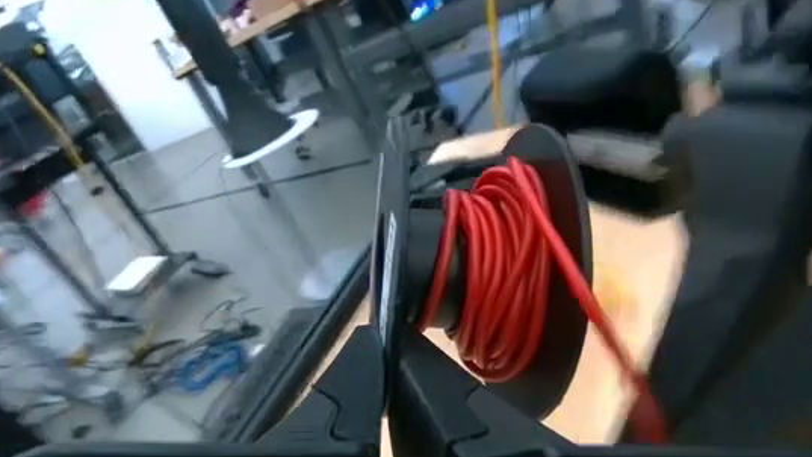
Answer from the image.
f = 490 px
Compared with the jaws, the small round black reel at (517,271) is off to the right.
